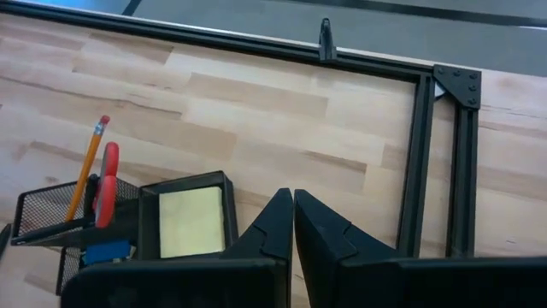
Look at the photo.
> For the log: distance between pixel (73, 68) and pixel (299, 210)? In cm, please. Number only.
56.1
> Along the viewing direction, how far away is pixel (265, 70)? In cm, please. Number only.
44.4
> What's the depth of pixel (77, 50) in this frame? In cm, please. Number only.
50.1
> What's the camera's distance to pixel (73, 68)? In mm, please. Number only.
486
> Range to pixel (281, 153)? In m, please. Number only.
0.388
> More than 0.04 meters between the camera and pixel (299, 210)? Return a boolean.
True
